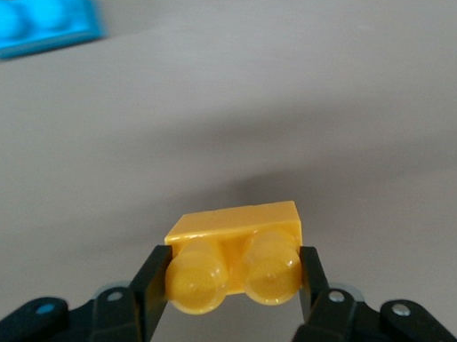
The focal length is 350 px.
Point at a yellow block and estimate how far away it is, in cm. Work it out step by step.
Location: (231, 250)
Edges: (169, 266), (299, 250)
Apparent span = sqrt((299 - 169)^2 + (266 - 250)^2) = 131 px
Physical span: about 5.5 cm
Depth = focal length * physical span / apparent span = 350 * 5.5 / 131 = 14.7 cm
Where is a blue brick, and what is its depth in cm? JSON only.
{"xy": [47, 19], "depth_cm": 24.4}
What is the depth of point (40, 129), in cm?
30.5
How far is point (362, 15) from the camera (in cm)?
30.3
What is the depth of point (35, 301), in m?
0.105
